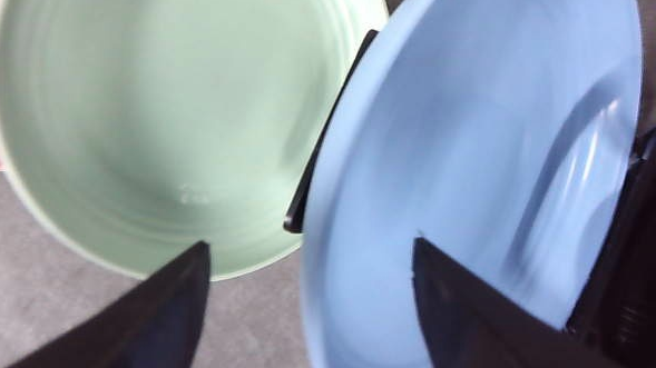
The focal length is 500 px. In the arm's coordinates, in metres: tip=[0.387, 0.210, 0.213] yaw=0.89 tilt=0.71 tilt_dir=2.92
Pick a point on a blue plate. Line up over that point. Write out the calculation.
Blue plate: pixel (481, 131)
Going straight down, the gripper lands at: (318, 257)
Gap right in the image ≈ 0.040 m
Gap up in the image ≈ 0.051 m
Image right, in the arm's axes = (cos(yaw), sin(yaw)) = (cos(0.89), sin(0.89)) = (0.629, 0.777)
Image up, in the arm's axes = (-sin(yaw), cos(yaw)) = (-0.777, 0.629)
Move = gap right × image right + gap up × image up = 0.040 × (0.629, 0.777) + 0.051 × (-0.777, 0.629) = (-0.014, 0.063) m
Target = tip + move = (0.387, 0.210) + (-0.014, 0.063) = (0.373, 0.273) m
Distance to move = √((-0.014)² + 0.063²) = 0.065 m
Lined up already (within 0.02 m)? 0.065 ≥ 0.02, so no
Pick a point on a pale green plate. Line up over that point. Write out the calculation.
Pale green plate: pixel (184, 16)
Going straight down, the gripper lands at: (318, 257)
Gap right in the image ≈ -0.094 m
Gap up in the image ≈ 0.116 m
Image right, in the arm's axes = (cos(yaw), sin(yaw)) = (cos(0.89), sin(0.89)) = (0.629, 0.777)
Image up, in the arm's axes = (-sin(yaw), cos(yaw)) = (-0.777, 0.629)
Move = gap right × image right + gap up × image up = -0.094 × (0.629, 0.777) + 0.116 × (-0.777, 0.629) = (-0.149, 0.000) m
Target = tip + move = (0.387, 0.210) + (-0.149, 0.000) = (0.238, 0.210) m
Distance to move = √((-0.149)² + 0.000²) = 0.149 m
Lined up already (within 0.02 m)? 0.149 ≥ 0.02, so no
